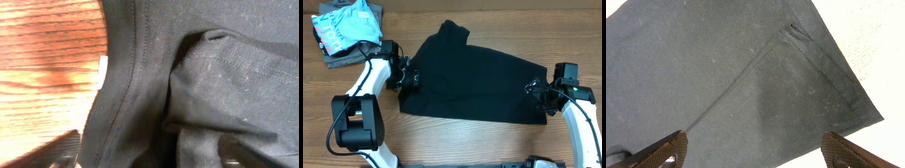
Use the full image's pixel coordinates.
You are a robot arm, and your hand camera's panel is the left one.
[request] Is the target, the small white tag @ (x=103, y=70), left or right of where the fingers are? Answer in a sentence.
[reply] Relative to the end effector, the small white tag @ (x=103, y=70) falls on the left.
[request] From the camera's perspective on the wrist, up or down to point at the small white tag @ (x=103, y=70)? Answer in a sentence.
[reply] To face the small white tag @ (x=103, y=70) head-on, the arm should shift in its camera frame up.
